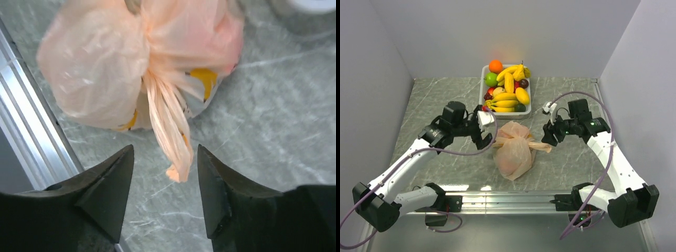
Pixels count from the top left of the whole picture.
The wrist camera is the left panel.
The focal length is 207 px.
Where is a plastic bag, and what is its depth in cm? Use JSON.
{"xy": [94, 57], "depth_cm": 18.7}
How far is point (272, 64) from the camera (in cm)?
30.6
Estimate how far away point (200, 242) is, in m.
0.330
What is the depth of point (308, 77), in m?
0.301
